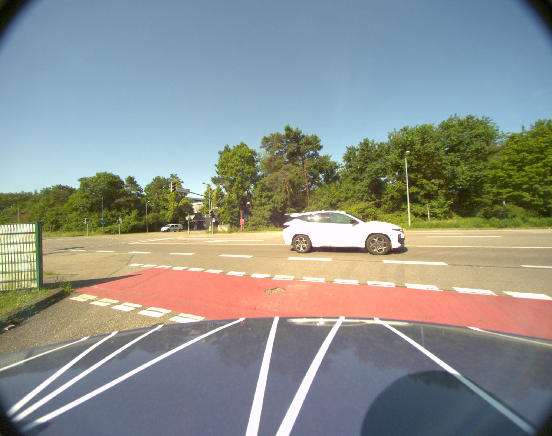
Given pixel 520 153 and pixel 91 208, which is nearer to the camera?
pixel 520 153

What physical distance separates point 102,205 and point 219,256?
61.0 meters

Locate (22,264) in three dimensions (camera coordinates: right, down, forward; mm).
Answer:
(-5452, 947, 4149)

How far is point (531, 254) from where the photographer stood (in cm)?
583

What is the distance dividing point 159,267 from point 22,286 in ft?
10.2

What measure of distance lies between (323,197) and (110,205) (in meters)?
54.6

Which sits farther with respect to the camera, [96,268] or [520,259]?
[96,268]

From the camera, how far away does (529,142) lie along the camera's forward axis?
58.0 feet

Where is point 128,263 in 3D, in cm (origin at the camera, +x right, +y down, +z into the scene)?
(-611, 178, 800)

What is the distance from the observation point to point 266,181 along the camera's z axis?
98.8ft

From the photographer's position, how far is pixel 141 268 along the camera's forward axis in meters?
6.97

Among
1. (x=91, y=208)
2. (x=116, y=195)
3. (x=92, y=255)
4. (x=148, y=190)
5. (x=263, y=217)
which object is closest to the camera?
(x=92, y=255)

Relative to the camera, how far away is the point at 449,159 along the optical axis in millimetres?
23960

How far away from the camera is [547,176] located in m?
16.5

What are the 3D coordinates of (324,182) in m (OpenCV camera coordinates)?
(11.31, -8.84, 46.05)

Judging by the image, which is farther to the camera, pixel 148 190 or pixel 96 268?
pixel 148 190

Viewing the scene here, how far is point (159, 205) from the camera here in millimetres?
54531

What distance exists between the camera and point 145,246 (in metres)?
13.4

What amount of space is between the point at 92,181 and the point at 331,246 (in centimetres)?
6352

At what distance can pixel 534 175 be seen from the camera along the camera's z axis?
16.8 meters

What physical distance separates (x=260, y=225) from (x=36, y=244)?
87.2ft

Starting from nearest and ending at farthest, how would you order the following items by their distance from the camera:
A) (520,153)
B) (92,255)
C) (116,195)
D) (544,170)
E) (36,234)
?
1. (36,234)
2. (92,255)
3. (544,170)
4. (520,153)
5. (116,195)

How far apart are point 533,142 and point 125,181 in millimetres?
72900
